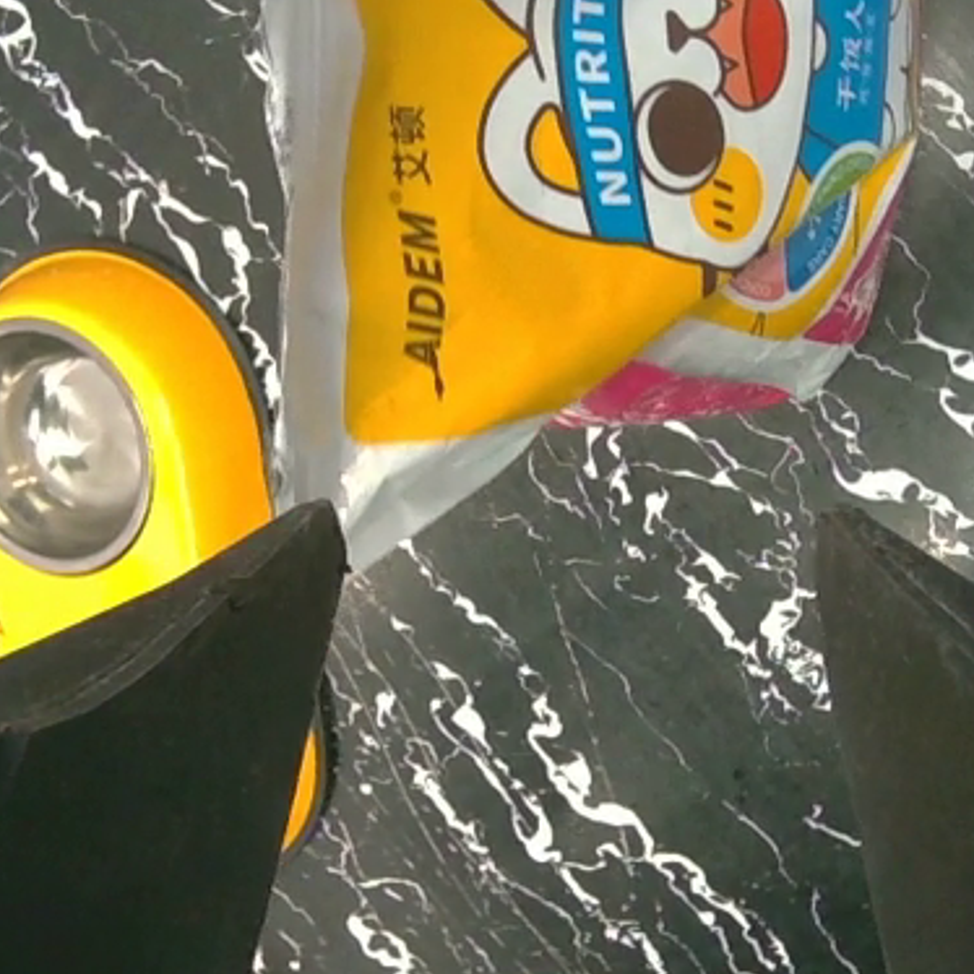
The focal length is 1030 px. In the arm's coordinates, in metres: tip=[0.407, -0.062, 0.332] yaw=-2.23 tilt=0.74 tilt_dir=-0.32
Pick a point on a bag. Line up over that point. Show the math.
Bag: at (589, 16)
Spot straight below the gripper: (737, 365)
Error right in the picture ~ -0.024 m
Error up in the picture ~ 0.089 m
Picture right, in the arm's axes = (cos(yaw), sin(yaw)) = (cos(-2.23), sin(-2.23)) = (-0.612, -0.790)
Picture up, in the arm's axes = (-sin(yaw), cos(yaw)) = (0.790, -0.612)
Move = error right * picture right + error up * picture up = -0.024 * (-0.612, -0.790) + 0.089 * (0.790, -0.612) = (0.085, -0.036) m
Goal = tip + move = (0.407, -0.062) + (0.085, -0.036) = (0.492, -0.098) m
Distance to move = sqrt(0.085**2 + (-0.036)**2) = 0.092 m
Lined up before moving (within 0.02 m)? 0.092 >= 0.02, so no
